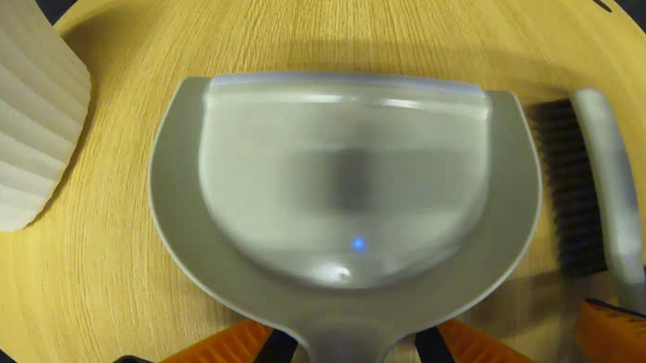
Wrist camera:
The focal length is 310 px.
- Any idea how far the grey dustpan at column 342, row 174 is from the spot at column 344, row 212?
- Straight-line distance, the grey dustpan at column 342, row 174 to the spot at column 344, row 212: 0.021 metres.
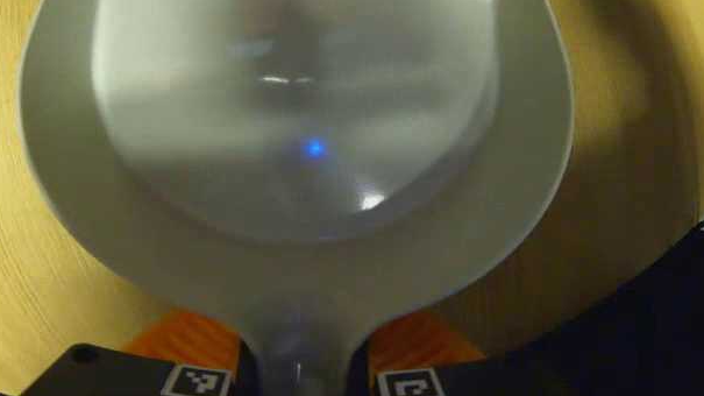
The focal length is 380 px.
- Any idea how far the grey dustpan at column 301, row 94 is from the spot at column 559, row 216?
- Straight-line distance, the grey dustpan at column 301, row 94 to the spot at column 559, row 216: 0.149 metres.
